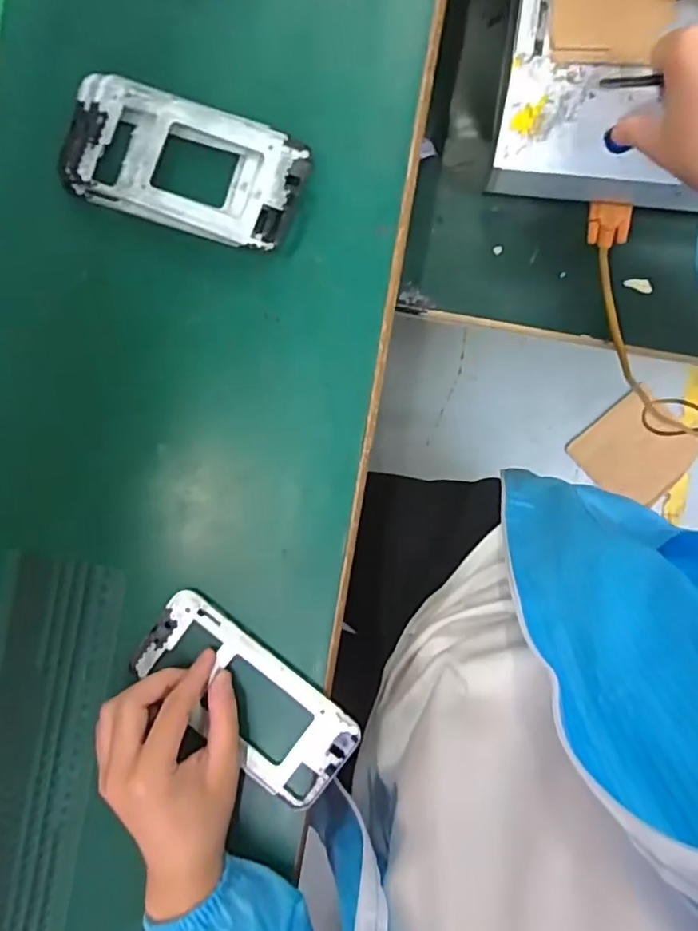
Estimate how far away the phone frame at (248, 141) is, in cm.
39.3
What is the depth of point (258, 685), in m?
0.396
